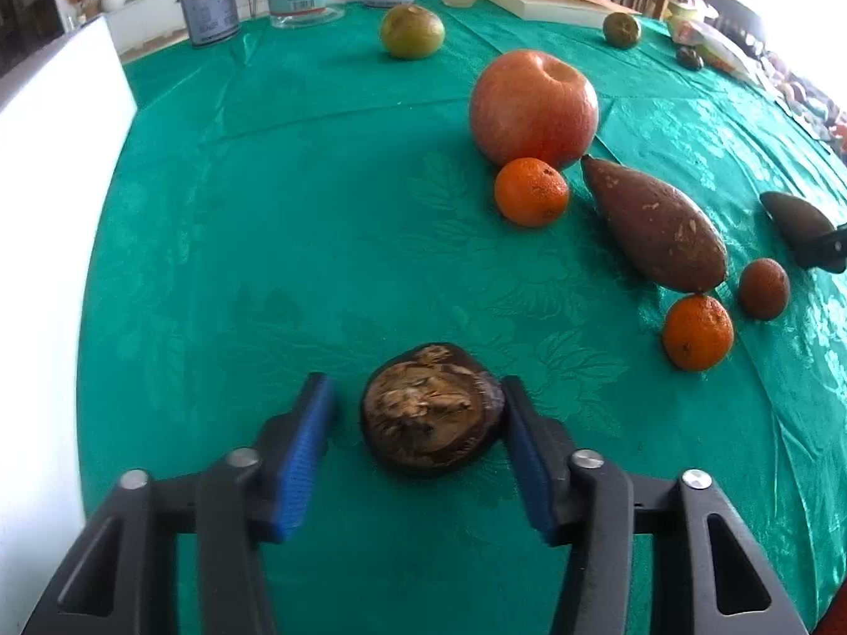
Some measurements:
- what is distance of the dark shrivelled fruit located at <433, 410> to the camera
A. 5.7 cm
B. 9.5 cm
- B
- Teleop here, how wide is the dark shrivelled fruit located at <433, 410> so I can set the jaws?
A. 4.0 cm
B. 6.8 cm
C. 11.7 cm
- A
